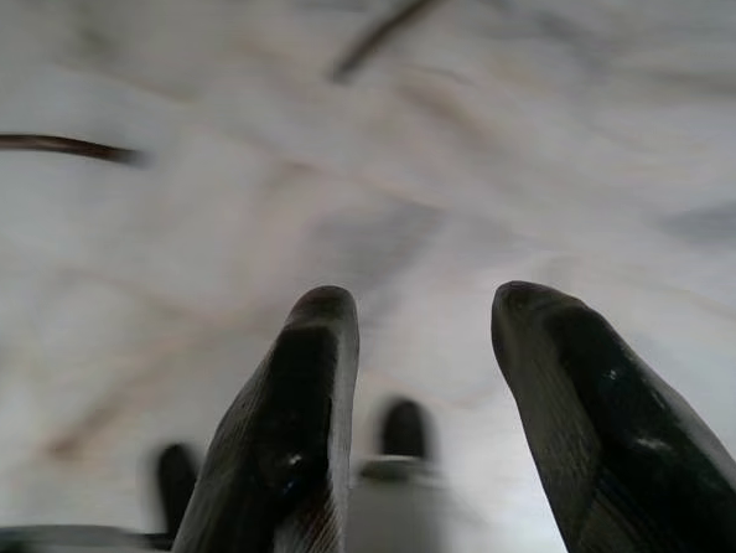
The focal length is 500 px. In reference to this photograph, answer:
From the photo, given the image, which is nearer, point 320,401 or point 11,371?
point 320,401

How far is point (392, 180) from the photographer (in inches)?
31.00

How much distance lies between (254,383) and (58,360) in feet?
2.744

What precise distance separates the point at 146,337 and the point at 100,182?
0.867 feet

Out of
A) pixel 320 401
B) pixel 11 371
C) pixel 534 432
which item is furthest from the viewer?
pixel 11 371

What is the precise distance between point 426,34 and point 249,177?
1.258 feet

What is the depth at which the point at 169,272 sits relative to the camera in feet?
2.548

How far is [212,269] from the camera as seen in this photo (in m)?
0.774

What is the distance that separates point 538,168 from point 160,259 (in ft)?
2.002

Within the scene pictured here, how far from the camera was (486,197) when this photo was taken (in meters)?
0.780

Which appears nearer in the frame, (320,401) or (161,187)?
(320,401)

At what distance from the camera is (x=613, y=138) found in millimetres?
800

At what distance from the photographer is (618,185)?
2.591 feet

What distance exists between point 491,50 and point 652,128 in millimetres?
292

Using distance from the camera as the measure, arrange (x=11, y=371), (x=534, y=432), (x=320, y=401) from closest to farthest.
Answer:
(x=320, y=401)
(x=534, y=432)
(x=11, y=371)

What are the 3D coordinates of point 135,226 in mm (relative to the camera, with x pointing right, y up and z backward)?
(-366, 79, -791)

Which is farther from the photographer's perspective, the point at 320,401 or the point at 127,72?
the point at 127,72

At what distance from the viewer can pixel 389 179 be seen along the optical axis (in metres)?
0.788

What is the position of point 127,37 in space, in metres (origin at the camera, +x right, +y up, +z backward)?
(-0.411, 0.406, -0.846)

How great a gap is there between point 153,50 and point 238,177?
27.9 centimetres

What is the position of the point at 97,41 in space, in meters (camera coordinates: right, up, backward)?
(-0.461, 0.400, -0.847)

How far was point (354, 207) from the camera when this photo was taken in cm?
78.1

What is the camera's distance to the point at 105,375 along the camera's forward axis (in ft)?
2.469
